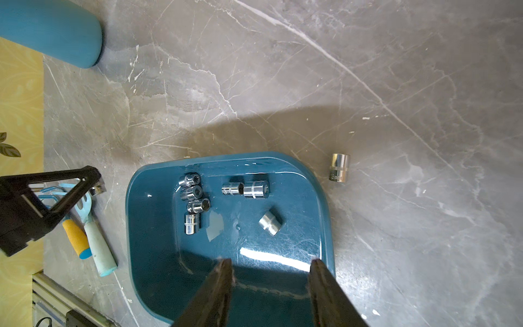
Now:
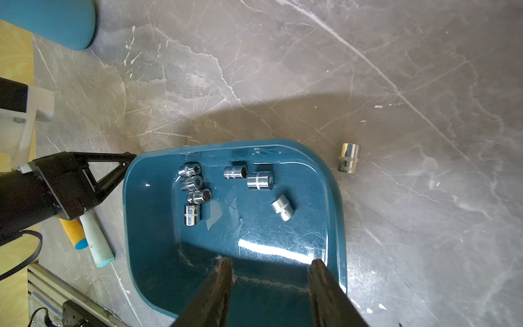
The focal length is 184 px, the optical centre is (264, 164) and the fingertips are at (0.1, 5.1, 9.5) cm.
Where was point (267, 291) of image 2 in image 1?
[264, 298]
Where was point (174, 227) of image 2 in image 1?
[174, 236]
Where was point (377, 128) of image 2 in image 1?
[365, 138]
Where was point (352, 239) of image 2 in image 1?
[345, 245]
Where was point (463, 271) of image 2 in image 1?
[452, 276]
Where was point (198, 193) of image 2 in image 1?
[198, 202]
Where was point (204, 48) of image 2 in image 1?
[203, 64]
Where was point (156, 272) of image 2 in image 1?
[157, 280]
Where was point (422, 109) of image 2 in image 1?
[406, 120]
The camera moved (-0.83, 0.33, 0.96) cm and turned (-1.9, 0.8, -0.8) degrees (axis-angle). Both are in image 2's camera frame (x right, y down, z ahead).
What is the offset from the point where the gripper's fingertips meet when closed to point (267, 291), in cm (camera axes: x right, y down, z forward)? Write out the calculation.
In image 1: (264, 298)
Lens distortion: small
Corrected for the turn = (264, 298) rotated by (1.9, -0.8, 0.8) degrees = (260, 289)
Parallax in x = 260 - 267 = -7 px, too small to triangulate
Estimated depth ≈ 21.2 cm
Right of the camera ≈ 0.3 cm
Down from the camera ≈ 13.7 cm
From the fingertips = (right, down, depth) - fingertips = (0.3, 13.7, 21.2) - (0.1, 5.1, 9.5) = (0.2, 8.6, 11.7) cm
Would closing now pinch that exact spot? no
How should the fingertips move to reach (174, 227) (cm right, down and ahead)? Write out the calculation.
In image 1: (174, 236)
Lens distortion: small
Corrected for the turn = (174, 236) rotated by (1.9, -0.8, 0.8) degrees = (171, 228)
Parallax in x = 171 - 174 = -3 px, too small to triangulate
Estimated depth ≈ 26.7 cm
Right of the camera ≈ -13.1 cm
Down from the camera ≈ 8.7 cm
From the fingertips = (right, down, depth) - fingertips = (-13.1, 8.7, 26.7) - (0.1, 5.1, 9.5) = (-13.2, 3.6, 17.2) cm
Would closing now pinch that exact spot? no
